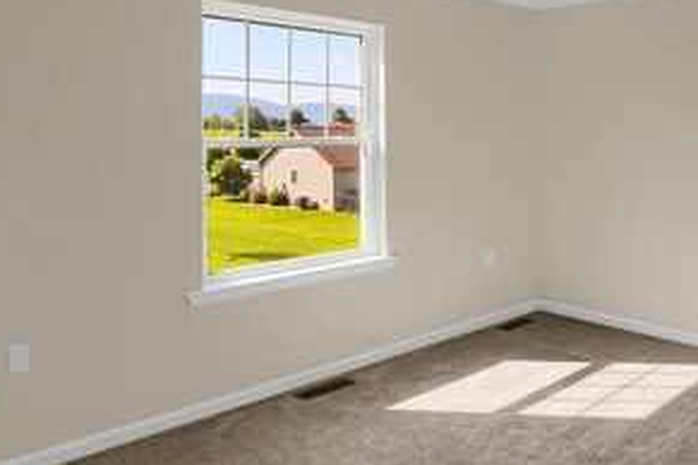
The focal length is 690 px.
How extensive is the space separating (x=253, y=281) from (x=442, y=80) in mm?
1810

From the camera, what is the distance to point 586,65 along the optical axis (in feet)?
15.6

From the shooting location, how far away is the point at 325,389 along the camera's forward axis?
4.08 meters

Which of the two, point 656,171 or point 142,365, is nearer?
point 142,365

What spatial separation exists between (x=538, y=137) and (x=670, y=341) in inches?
71.6

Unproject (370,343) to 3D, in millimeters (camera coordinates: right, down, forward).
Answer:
(171, 671, 4447)

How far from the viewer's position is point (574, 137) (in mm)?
4933

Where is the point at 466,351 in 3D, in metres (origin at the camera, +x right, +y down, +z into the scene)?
(0.79, 0.76, 4.56)

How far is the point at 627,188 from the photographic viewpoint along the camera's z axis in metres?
4.61

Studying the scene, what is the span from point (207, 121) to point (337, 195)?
0.96 meters

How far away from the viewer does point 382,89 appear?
435cm

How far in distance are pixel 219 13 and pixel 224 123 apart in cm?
59

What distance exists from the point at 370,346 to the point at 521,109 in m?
2.11

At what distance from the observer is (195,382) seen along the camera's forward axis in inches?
150

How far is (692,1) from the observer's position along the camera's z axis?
401 cm

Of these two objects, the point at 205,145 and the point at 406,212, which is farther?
the point at 406,212

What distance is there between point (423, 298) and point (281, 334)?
1.05m

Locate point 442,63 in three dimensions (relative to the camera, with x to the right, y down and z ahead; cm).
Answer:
(64, -115, 459)

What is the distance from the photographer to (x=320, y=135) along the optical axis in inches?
168

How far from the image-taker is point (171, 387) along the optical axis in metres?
3.75

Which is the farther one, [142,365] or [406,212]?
[406,212]
